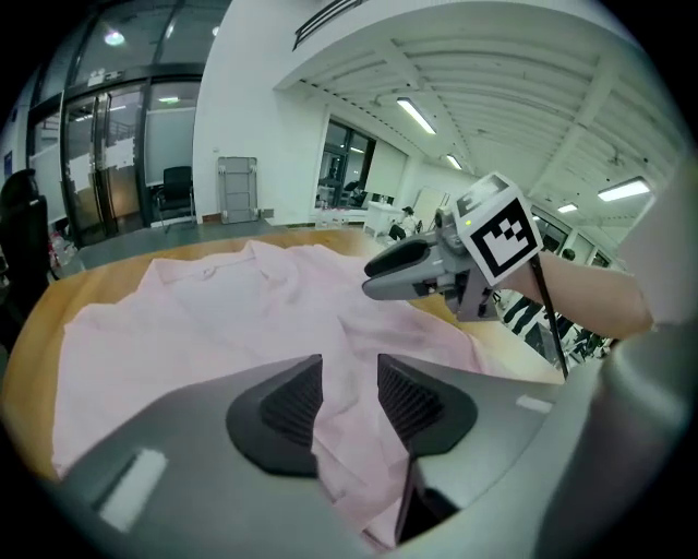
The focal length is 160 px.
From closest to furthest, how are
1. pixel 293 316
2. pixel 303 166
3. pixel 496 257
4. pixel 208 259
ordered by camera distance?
pixel 496 257
pixel 293 316
pixel 208 259
pixel 303 166

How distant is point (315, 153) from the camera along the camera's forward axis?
2.925 meters

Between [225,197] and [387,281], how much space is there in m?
3.215

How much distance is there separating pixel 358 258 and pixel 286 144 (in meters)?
3.377

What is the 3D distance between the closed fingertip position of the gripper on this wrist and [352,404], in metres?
0.071

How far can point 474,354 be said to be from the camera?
0.625 feet

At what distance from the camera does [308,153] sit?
282.3 cm

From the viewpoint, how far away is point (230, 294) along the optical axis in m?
0.222

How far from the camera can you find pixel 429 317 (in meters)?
0.243

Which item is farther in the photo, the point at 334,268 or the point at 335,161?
the point at 335,161

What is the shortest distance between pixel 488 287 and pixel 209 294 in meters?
0.357

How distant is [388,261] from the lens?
0.220 meters

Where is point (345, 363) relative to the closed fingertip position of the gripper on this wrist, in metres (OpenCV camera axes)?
(-0.010, 0.041, 0.058)

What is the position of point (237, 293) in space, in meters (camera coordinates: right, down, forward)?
(-0.170, 0.026, 0.227)

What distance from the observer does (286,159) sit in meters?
2.638

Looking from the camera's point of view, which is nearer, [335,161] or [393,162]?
[335,161]

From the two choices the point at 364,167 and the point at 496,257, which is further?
the point at 364,167

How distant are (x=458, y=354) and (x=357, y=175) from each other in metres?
5.074

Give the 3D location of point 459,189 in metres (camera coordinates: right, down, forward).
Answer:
(3.882, -3.017, 4.648)

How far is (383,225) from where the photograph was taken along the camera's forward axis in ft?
13.315

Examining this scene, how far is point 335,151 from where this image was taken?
342.6 cm

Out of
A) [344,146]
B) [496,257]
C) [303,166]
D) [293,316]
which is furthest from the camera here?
[344,146]

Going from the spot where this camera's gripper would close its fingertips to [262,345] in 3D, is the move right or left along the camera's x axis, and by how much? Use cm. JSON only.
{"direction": "left", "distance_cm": 10.3}

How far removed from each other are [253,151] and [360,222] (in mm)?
3249

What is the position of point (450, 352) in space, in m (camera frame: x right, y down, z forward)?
(0.146, 0.106, 0.198)

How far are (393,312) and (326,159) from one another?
4.364m

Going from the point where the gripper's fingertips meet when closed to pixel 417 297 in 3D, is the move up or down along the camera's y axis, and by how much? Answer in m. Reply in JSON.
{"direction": "up", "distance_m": 0.029}
